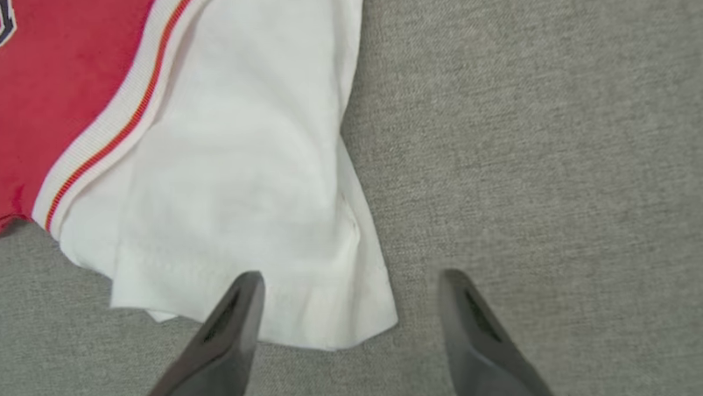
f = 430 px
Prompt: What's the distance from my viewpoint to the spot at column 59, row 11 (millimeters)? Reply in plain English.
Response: That's 166mm.

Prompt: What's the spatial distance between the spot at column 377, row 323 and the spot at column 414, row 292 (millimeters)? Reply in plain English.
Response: Around 15mm, point to point.

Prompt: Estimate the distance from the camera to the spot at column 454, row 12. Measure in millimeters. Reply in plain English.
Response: The spot at column 454, row 12 sits about 133mm away.

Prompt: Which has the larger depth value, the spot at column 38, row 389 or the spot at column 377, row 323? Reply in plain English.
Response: The spot at column 38, row 389 lies farther out.

